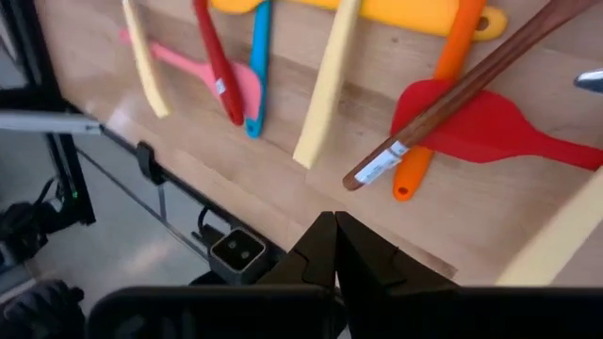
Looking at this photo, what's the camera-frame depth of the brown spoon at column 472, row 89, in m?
approximately 0.148 metres
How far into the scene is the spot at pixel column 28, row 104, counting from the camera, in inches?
approximately 17.9 inches
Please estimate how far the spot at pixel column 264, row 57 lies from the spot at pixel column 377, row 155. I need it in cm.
approximately 11.5 centimetres
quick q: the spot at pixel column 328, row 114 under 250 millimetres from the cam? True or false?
true
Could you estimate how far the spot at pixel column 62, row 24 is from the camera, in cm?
approximately 39.6 centimetres
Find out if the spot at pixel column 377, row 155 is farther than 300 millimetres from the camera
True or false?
false
